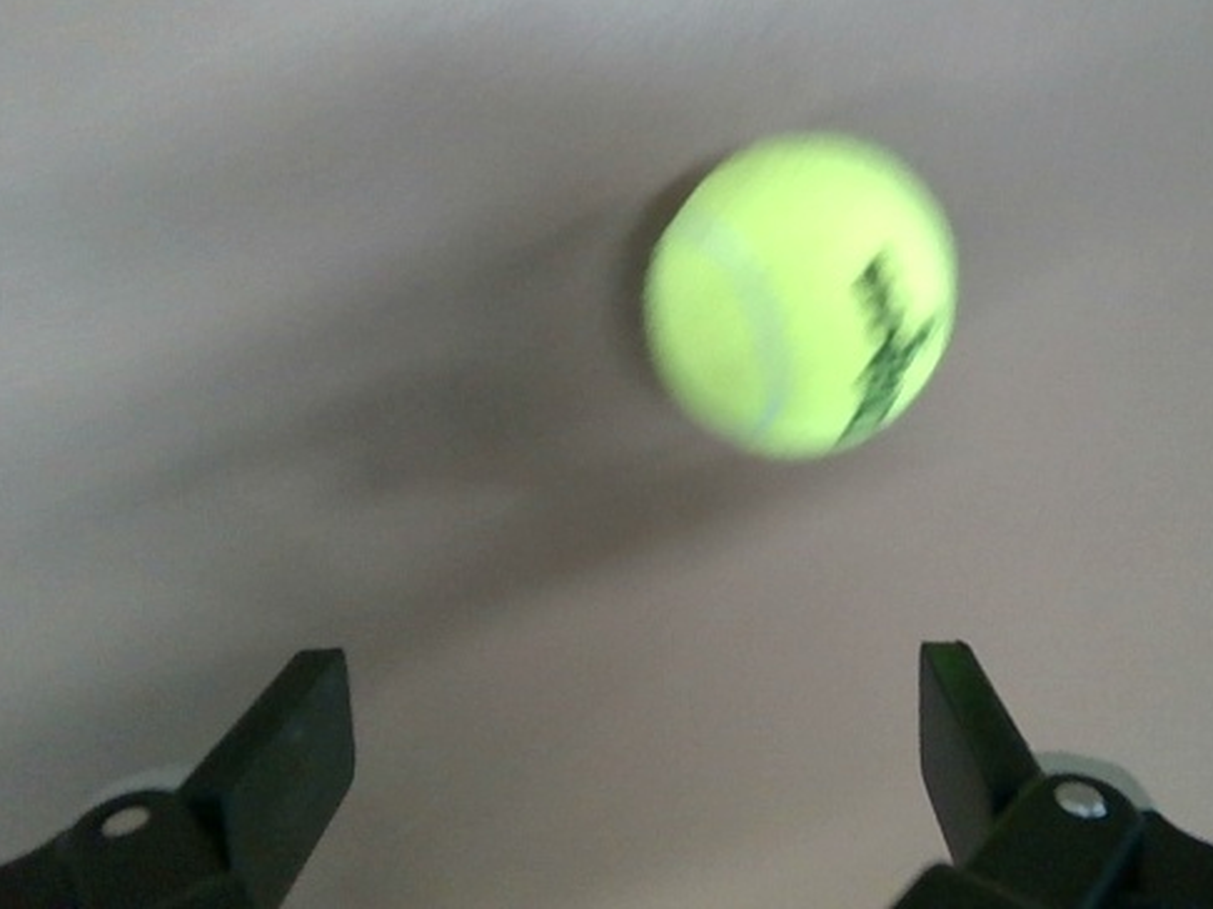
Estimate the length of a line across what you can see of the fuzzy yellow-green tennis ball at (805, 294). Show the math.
Physical size ≈ 6.4 cm
Endpoints: (680, 211), (927, 376)
Size in the image = √((927 - 680)² + (376 - 211)²) = 297 px
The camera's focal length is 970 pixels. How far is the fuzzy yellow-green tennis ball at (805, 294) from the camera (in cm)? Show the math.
Distance from the camera = focal length × physical size / size in the image = 970 × 6.4 / 297 = 20.9 cm
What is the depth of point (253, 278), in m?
0.239
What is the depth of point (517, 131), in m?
0.238
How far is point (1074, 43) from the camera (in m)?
0.248
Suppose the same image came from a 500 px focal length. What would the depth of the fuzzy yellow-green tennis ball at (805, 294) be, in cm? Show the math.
Distance from the camera = focal length × physical size / size in the image = 500 × 6.4 / 297 = 10.8 cm
